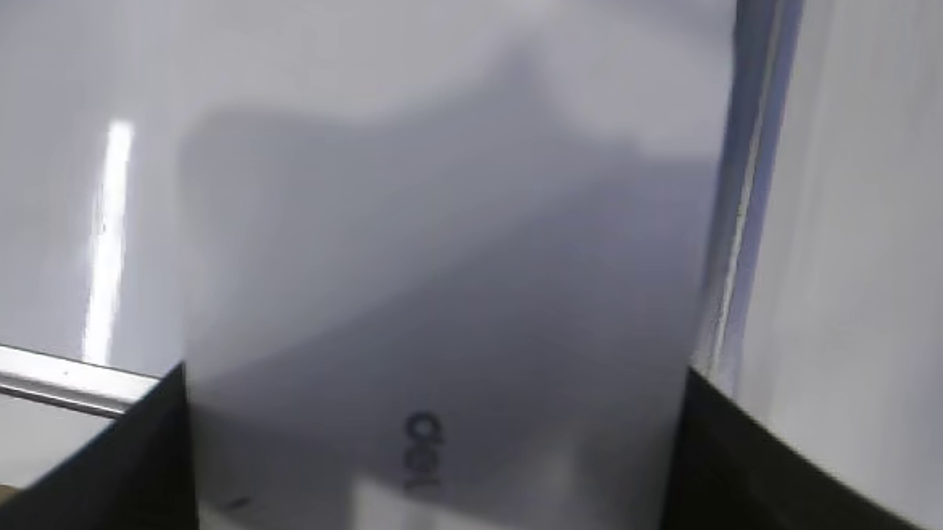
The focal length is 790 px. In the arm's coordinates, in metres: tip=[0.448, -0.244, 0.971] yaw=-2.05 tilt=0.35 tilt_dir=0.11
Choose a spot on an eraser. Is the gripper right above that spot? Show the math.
Eraser: pixel (444, 279)
Where the gripper would land: (423, 397)
Error right in the image ≈ 0.007 m
Error up in the image ≈ 0.024 m
Image right, in the arm's axes = (cos(yaw), sin(yaw)) = (cos(-2.05), sin(-2.05)) = (-0.461, -0.887)
Image up, in the arm's axes = (-sin(yaw), cos(yaw)) = (0.887, -0.461)
Move = error right × image right + error up × image up = 0.007 × (-0.461, -0.887) + 0.024 × (0.887, -0.461) = (0.018, -0.017) m
Target = tip + move = (0.448, -0.244) + (0.018, -0.017) = (0.466, -0.261) m
Length of the move = √(0.018² + (-0.017)²) = 0.025 m
Lined up (within 0.02 m)? 0.025 ≥ 0.02, so no
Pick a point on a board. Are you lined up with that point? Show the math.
Board: pixel (42, 116)
Where the gripper would land: (423, 397)
Error right in the image ≈ -0.180 m
Error up in the image ≈ 0.044 m
Image right, in the arm's axes = (cos(yaw), sin(yaw)) = (cos(-2.05), sin(-2.05)) = (-0.461, -0.887)
Image up, in the arm's axes = (-sin(yaw), cos(yaw)) = (0.887, -0.461)
Move = error right × image right + error up × image up = -0.180 × (-0.461, -0.887) + 0.044 × (0.887, -0.461) = (0.122, 0.139) m
Target = tip + move = (0.448, -0.244) + (0.122, 0.139) = (0.570, -0.105) m
Length of the move = √(0.122² + 0.139²) = 0.185 m
Lined up (within 0.02 m)? 0.185 ≥ 0.02, so no
